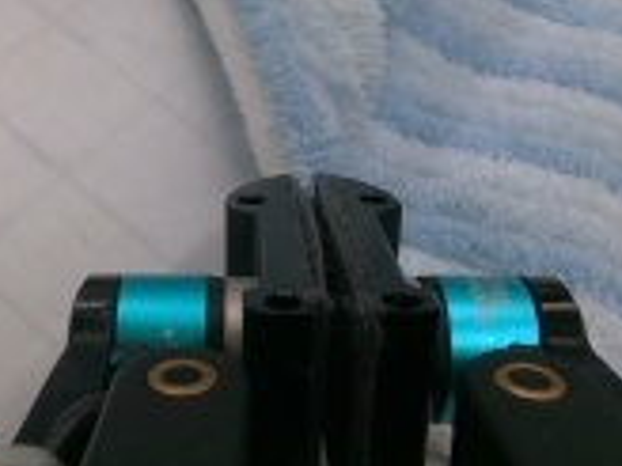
<question>depth of point (x=51, y=153)
In cm, please.</question>
<answer>12.3 cm</answer>
<question>how far is point (x=214, y=198) from point (x=434, y=54) in real life
In cm, please.</question>
<answer>4.6 cm</answer>
<question>Taking 20 cm as the threshold, is point (x=214, y=198) beyond it from the camera?</question>
<answer>no</answer>
